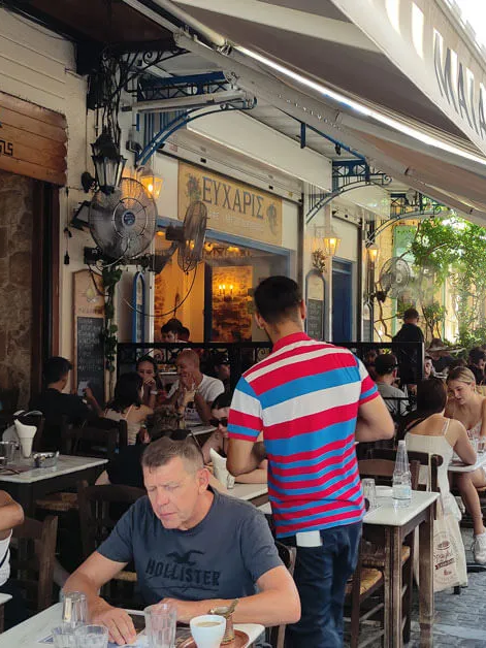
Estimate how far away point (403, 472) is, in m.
4.176
